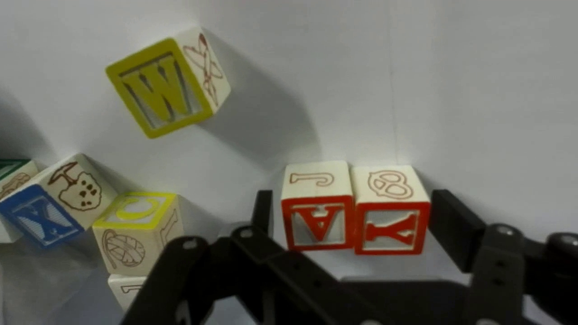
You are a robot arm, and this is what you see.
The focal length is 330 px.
Estimate how far from the lens the block seen at <318, 223> is. Give it in cm. Leave out the unit.
Answer: 14.4
Estimate how far from the lens the spot at <519, 219> is. Give it in cm. Leave out the unit.
Answer: 17.2
Estimate how far from the lens the spot at <234, 182> is. Give it in cm. Leave out the unit.
Answer: 17.1
Estimate how far from the lens the spot at <285, 125> is. Give it in cm. Leave out the unit.
Answer: 15.4
Estimate how far from the lens the spot at <342, 290> is. Give it in cm. Leave out the unit.
Answer: 8.2
